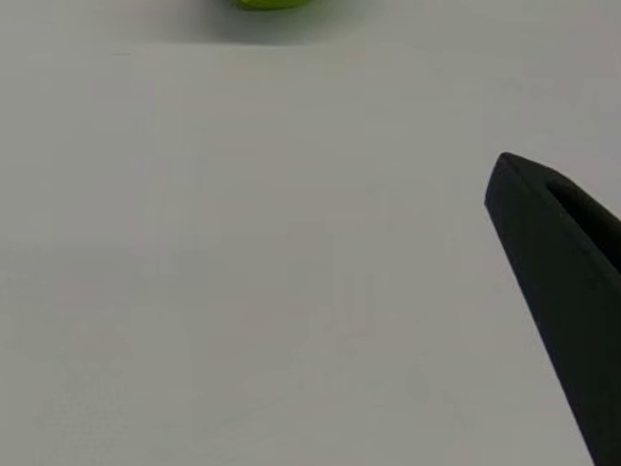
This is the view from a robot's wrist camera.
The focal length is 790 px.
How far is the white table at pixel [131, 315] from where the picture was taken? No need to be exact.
Looks like 218 millimetres.
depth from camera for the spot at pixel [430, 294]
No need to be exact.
Roughly 241 millimetres.
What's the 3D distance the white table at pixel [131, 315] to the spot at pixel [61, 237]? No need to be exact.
It comes to 38 millimetres.
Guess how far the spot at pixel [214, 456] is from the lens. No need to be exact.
191 millimetres.
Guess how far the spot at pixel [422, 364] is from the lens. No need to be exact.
Roughly 222 millimetres.
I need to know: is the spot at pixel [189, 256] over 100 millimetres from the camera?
yes
